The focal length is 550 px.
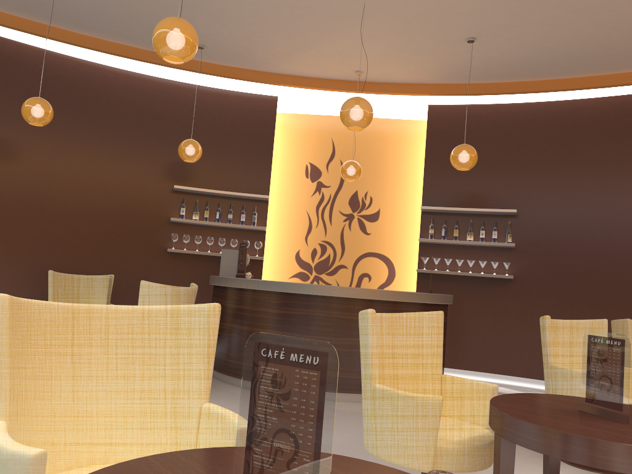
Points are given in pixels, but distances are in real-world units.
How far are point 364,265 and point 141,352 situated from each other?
22.1ft

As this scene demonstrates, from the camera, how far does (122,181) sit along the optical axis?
7.42 metres

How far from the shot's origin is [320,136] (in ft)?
28.8

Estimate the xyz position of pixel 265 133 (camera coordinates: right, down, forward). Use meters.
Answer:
(-0.75, -1.51, 8.01)

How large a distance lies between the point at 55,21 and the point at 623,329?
715cm

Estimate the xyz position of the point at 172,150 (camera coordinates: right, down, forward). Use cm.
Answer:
(-202, -121, 770)

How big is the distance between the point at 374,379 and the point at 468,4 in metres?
4.36

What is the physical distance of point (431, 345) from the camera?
9.92 feet

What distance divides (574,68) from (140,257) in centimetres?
611

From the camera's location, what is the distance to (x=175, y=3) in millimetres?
5930

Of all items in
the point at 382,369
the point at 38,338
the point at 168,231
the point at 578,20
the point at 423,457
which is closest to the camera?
the point at 38,338

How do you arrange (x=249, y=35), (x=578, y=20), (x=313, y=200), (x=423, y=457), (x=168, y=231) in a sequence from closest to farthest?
(x=423, y=457), (x=578, y=20), (x=249, y=35), (x=168, y=231), (x=313, y=200)

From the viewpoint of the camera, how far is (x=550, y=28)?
581 cm

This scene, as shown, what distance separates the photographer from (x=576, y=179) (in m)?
7.12

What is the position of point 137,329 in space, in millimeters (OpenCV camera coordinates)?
(-629, 326, 1933)

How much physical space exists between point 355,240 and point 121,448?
22.5ft

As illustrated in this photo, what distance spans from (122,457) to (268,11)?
519 centimetres

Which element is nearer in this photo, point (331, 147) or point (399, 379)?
point (399, 379)

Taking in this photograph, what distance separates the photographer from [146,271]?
295 inches

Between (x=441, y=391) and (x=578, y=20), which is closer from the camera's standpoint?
(x=441, y=391)

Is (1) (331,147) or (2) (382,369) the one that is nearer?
(2) (382,369)

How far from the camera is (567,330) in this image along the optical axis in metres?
4.30

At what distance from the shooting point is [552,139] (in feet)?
24.0
